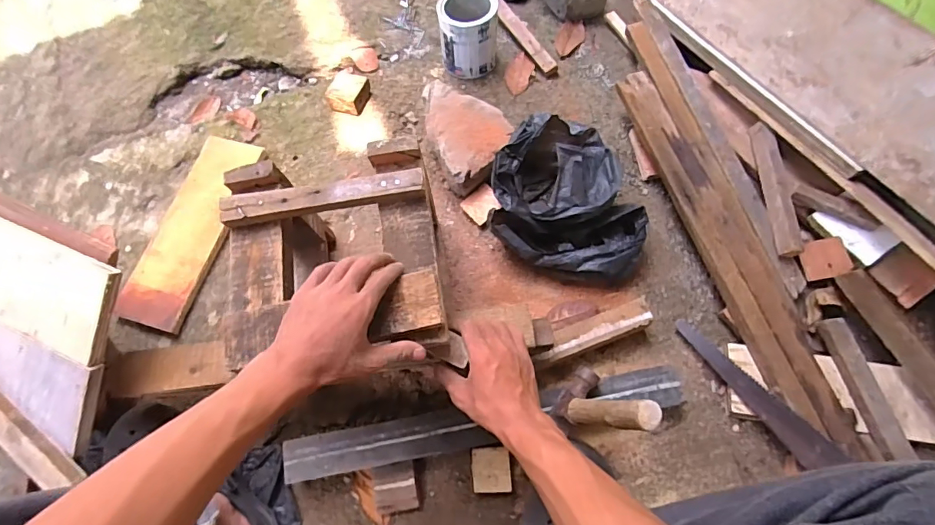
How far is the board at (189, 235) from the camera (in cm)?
81.5
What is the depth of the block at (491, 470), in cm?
65.1
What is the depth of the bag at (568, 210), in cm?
73.9
